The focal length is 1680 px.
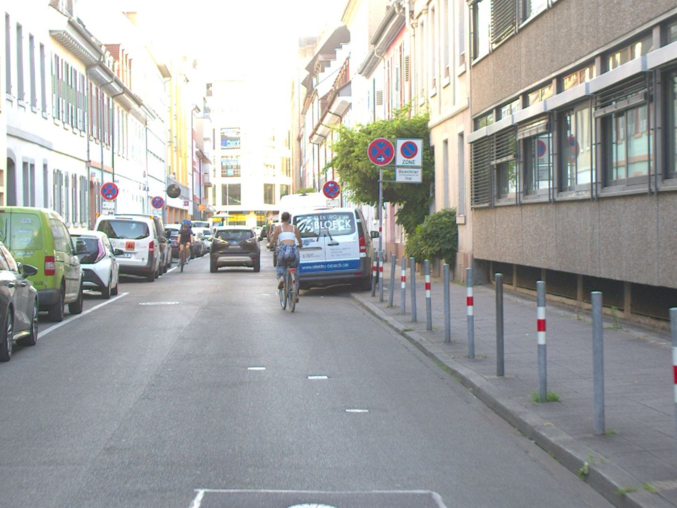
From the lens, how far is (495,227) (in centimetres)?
3572

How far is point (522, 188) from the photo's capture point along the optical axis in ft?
107

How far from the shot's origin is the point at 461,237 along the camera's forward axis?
39876mm

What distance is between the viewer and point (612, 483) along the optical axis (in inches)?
385

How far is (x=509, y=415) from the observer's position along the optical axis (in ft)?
45.8

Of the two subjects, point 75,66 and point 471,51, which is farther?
point 75,66

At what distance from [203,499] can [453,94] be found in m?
35.0

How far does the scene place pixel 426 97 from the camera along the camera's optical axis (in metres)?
50.3

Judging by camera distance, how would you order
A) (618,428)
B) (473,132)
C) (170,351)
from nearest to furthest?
(618,428)
(170,351)
(473,132)

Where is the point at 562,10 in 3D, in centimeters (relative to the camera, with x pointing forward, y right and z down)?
(2656, 355, -382)

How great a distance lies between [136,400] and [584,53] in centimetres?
1232

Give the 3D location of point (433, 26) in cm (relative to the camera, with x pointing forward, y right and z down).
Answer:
(4961, 281, -666)

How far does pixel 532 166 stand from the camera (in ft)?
97.6

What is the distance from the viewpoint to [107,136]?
68.0 m

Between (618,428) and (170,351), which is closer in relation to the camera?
(618,428)

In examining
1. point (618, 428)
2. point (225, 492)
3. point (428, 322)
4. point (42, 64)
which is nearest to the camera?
point (225, 492)

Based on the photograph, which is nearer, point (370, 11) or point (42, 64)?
point (42, 64)

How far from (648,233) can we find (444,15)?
26406mm

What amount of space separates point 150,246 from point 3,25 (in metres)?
9.03

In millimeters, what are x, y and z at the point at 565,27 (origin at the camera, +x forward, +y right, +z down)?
(26758, 3614, -3581)

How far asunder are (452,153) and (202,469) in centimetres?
3387

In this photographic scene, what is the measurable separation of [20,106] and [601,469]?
35366 millimetres

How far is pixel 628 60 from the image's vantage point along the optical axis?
22.7 meters
